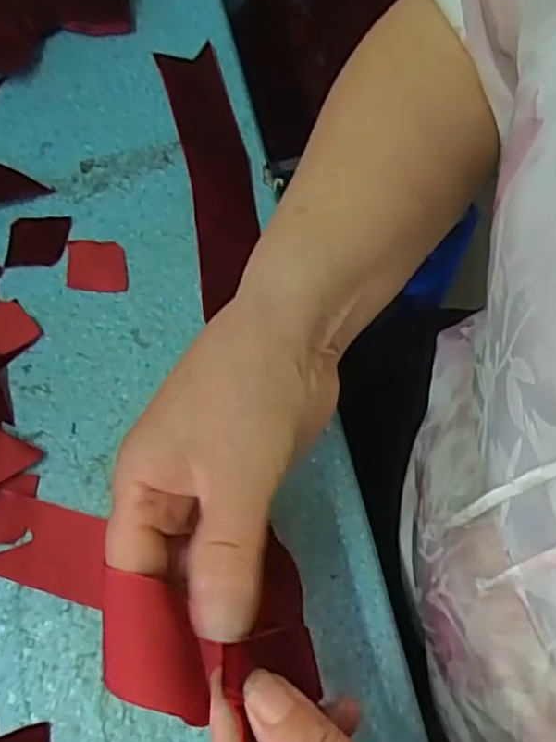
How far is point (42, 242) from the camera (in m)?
0.390
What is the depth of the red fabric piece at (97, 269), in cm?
38.3
